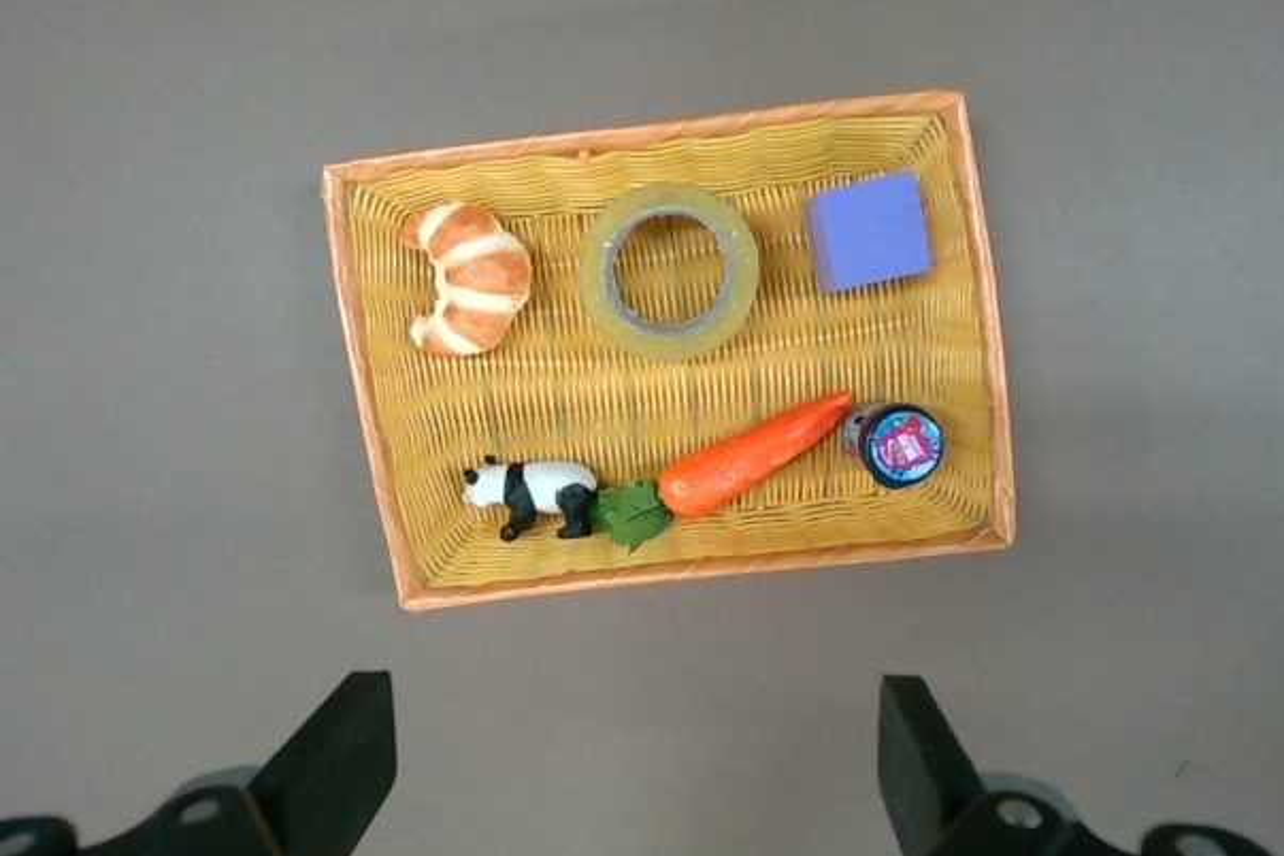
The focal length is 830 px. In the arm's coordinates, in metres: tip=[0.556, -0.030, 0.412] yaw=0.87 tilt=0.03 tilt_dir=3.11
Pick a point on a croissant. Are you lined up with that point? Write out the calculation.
Croissant: at (480, 262)
Where the gripper would land: (684, 468)
Gap right in the picture ≈ -0.127 m
Gap up in the picture ≈ 0.136 m
Picture right, in the arm's axes = (cos(yaw), sin(yaw)) = (cos(0.87), sin(0.87)) = (0.645, 0.764)
Picture up, in the arm's axes = (-sin(yaw), cos(yaw)) = (-0.764, 0.645)
Move = gap right * picture right + gap up * picture up = -0.127 * (0.645, 0.764) + 0.136 * (-0.764, 0.645) = (-0.186, -0.009) m
New position = tip + move = (0.556, -0.030) + (-0.186, -0.009) = (0.370, -0.039) m
Length of the move = sqrt((-0.186)^2 + (-0.009)^2) = 0.186 m
Lined up (within 0.02 m)? 0.186 >= 0.02, so no
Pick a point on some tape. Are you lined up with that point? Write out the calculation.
Tape: at (650, 339)
Where the gripper would land: (684, 468)
Gap right in the picture ≈ -0.020 m
Gap up in the picture ≈ 0.085 m
Picture right, in the arm's axes = (cos(yaw), sin(yaw)) = (cos(0.87), sin(0.87)) = (0.645, 0.764)
Picture up, in the arm's axes = (-sin(yaw), cos(yaw)) = (-0.764, 0.645)
Move = gap right * picture right + gap up * picture up = -0.020 * (0.645, 0.764) + 0.085 * (-0.764, 0.645) = (-0.078, 0.040) m
New position = tip + move = (0.556, -0.030) + (-0.078, 0.040) = (0.478, 0.010) m
Length of the move = sqrt((-0.078)^2 + 0.040^2) = 0.088 m
Lined up (within 0.02 m)? 0.088 >= 0.02, so no
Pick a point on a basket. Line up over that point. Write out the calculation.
Basket: at (556, 392)
Where the gripper would land: (684, 468)
Gap right in the picture ≈ -0.089 m
Gap up in the picture ≈ 0.051 m
Picture right, in the arm's axes = (cos(yaw), sin(yaw)) = (cos(0.87), sin(0.87)) = (0.645, 0.764)
Picture up, in the arm's axes = (-sin(yaw), cos(yaw)) = (-0.764, 0.645)
Move = gap right * picture right + gap up * picture up = -0.089 * (0.645, 0.764) + 0.051 * (-0.764, 0.645) = (-0.096, -0.035) m
New position = tip + move = (0.556, -0.030) + (-0.096, -0.035) = (0.460, -0.065) m
Length of the move = sqrt((-0.096)^2 + (-0.035)^2) = 0.102 m
Lined up before the move (within 0.02 m)? 0.102 >= 0.02, so no
